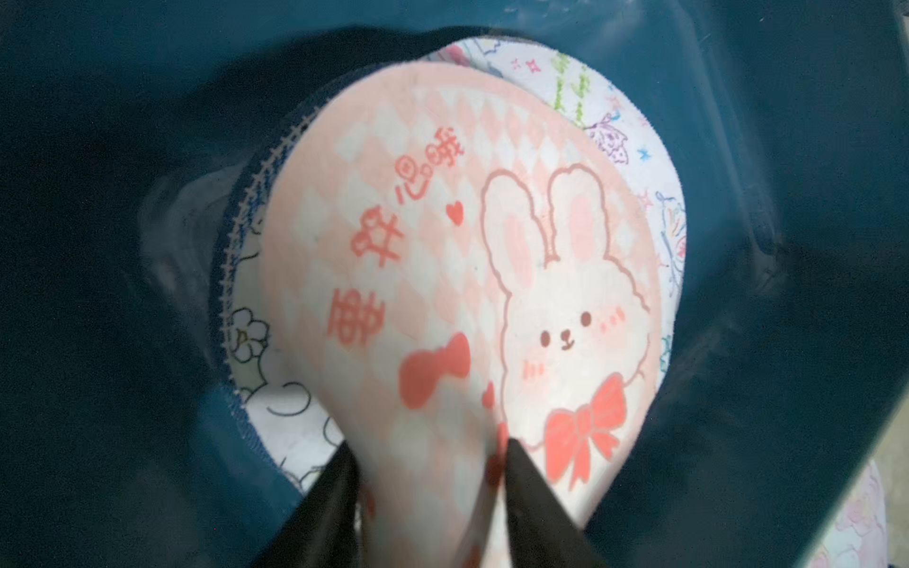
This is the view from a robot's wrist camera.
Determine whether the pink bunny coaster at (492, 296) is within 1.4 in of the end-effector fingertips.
no
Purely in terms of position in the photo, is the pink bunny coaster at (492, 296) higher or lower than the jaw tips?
higher
